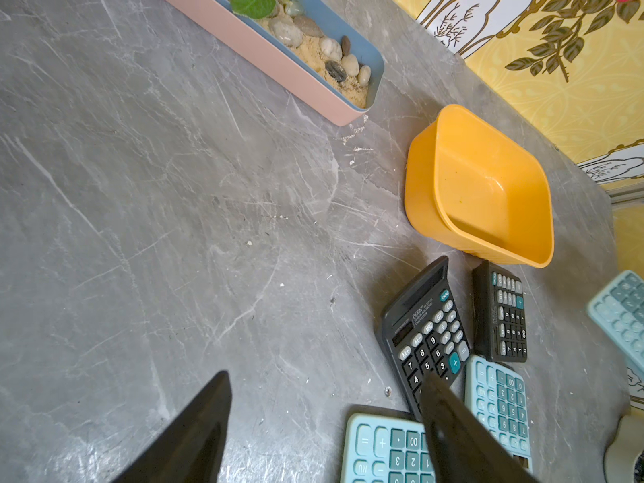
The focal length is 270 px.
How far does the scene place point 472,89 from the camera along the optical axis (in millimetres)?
485

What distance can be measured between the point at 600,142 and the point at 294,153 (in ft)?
2.436

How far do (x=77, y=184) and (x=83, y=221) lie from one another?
28 mm

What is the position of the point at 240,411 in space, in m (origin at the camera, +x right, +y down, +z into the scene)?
(-0.070, 0.138, 0.237)

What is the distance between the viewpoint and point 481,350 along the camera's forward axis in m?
0.363

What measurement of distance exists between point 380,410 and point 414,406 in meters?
0.038

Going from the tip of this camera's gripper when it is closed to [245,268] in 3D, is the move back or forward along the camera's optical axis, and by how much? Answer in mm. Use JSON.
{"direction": "forward", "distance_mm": 160}

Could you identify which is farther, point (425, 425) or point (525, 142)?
point (525, 142)

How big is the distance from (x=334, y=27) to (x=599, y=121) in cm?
62.8

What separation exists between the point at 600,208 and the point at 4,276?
1025 millimetres

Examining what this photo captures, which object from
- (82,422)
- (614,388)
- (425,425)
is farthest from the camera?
(614,388)

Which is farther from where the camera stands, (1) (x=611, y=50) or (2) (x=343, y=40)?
(1) (x=611, y=50)

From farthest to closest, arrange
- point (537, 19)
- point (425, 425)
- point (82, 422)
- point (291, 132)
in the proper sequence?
point (537, 19), point (291, 132), point (82, 422), point (425, 425)

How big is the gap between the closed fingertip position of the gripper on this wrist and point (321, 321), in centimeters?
18.8

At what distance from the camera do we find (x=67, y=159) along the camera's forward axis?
0.208 metres

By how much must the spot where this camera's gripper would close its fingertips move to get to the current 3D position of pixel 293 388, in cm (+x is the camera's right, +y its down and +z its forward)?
(-2.7, 8.3, 16.4)

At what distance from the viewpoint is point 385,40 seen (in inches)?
15.61

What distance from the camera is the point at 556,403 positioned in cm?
45.1

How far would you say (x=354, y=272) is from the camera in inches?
12.19

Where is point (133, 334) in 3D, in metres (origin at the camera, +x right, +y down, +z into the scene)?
(-0.147, 0.067, 0.212)

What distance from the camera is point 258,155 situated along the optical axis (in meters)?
0.278

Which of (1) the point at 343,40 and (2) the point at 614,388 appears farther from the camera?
(2) the point at 614,388

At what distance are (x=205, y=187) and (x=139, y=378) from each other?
0.507ft

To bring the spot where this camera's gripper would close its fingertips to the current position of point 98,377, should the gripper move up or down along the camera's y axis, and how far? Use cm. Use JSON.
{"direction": "down", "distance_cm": 4.5}

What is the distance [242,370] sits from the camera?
0.243 metres

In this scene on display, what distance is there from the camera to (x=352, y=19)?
1.216 ft

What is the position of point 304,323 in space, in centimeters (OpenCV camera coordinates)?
(-1.7, 7.7, 27.4)
